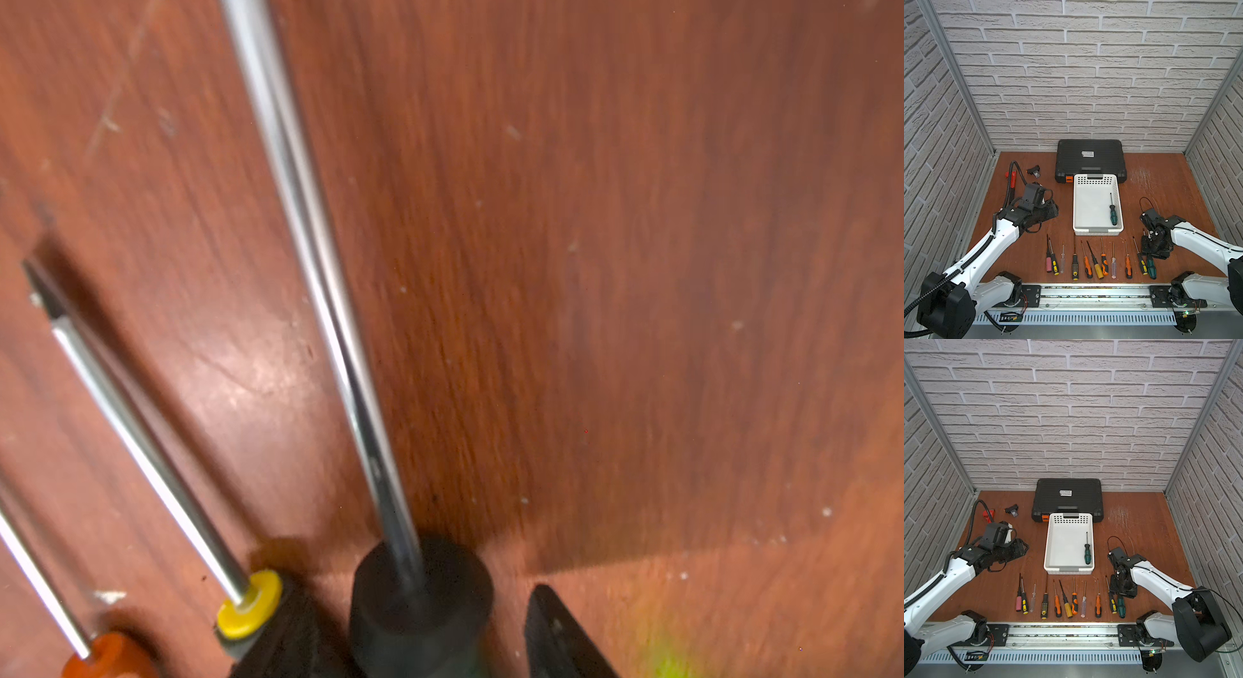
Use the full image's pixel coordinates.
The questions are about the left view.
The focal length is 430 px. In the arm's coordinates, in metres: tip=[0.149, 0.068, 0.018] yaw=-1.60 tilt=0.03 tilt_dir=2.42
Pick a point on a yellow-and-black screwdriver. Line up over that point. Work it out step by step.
Yellow-and-black screwdriver: at (248, 613)
Spot straight below the gripper: (419, 573)
Gap right in the picture ≈ -0.036 m
Gap up in the picture ≈ 0.002 m
Picture right, in the arm's axes = (cos(yaw), sin(yaw)) = (cos(-1.60), sin(-1.60)) = (-0.029, -1.000)
Picture up, in the arm's axes = (-sin(yaw), cos(yaw)) = (1.000, -0.029)
Move = gap right × picture right + gap up × picture up = -0.036 × (-0.029, -1.000) + 0.002 × (1.000, -0.029) = (0.003, 0.036) m
Goal = tip + move = (0.149, 0.068) + (0.003, 0.036) = (0.152, 0.104) m
Distance to move = √(0.003² + 0.036²) = 0.036 m
Lined up already (within 0.02 m)? 0.036 ≥ 0.02, so no
